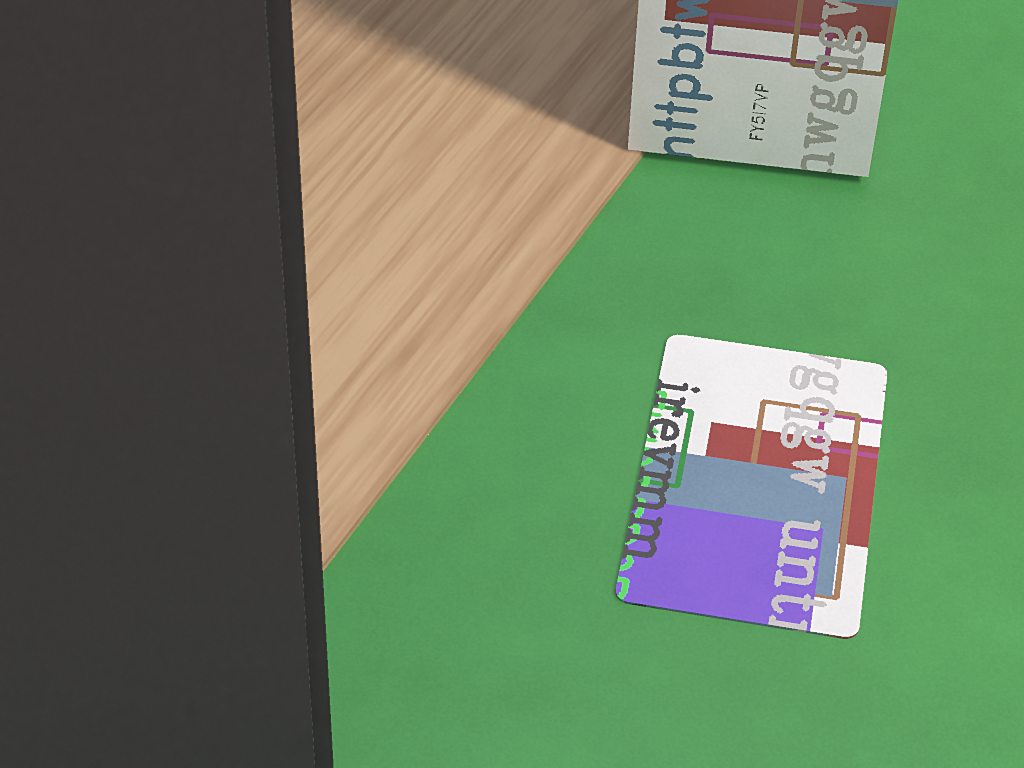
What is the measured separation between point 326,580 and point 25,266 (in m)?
0.19

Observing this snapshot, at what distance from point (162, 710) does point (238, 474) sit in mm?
64

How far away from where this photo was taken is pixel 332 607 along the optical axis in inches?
20.36

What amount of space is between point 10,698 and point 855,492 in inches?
8.38

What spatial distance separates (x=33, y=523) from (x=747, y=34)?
0.27 m

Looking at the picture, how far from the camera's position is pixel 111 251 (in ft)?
1.13

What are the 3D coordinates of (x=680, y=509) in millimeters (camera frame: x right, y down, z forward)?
(39, 29, 538)

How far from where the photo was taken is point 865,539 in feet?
1.75

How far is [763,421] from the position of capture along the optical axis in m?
0.56

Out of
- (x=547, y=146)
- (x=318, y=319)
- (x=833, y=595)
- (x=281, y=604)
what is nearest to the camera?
(x=281, y=604)

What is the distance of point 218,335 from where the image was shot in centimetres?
35.7

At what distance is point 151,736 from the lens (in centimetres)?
42.8

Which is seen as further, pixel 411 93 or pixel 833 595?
pixel 411 93

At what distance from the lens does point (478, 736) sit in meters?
0.49

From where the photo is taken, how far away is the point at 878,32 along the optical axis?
58.5 cm

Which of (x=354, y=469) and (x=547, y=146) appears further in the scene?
(x=547, y=146)

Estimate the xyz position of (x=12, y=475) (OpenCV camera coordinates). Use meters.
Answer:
(-0.080, 0.015, 0.375)

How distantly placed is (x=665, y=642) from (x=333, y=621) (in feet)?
0.24

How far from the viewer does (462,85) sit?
64.3 centimetres

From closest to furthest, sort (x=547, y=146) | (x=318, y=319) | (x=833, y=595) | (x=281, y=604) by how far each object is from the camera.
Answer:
(x=281, y=604)
(x=833, y=595)
(x=318, y=319)
(x=547, y=146)

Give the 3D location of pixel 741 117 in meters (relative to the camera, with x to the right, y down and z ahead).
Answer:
(0.060, -0.069, 0.611)

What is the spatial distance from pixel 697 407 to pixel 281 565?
18.5 cm

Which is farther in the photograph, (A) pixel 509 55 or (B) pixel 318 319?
(A) pixel 509 55
